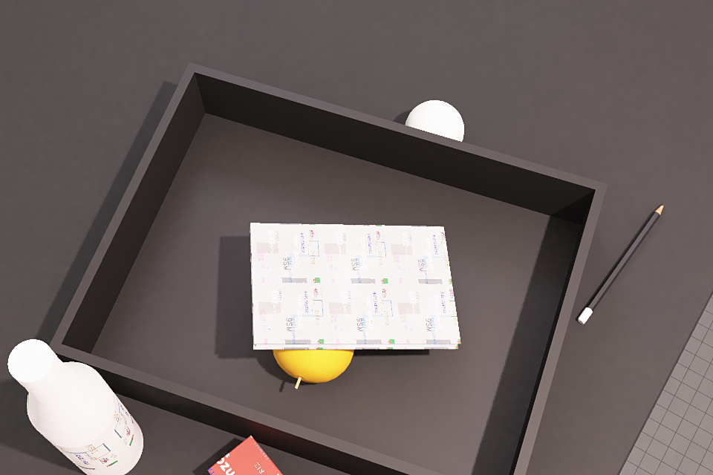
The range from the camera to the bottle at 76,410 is 77 cm.
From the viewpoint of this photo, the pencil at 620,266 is 98 cm away.
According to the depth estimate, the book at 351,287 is 90 cm from the camera.
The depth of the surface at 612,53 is 108 cm.
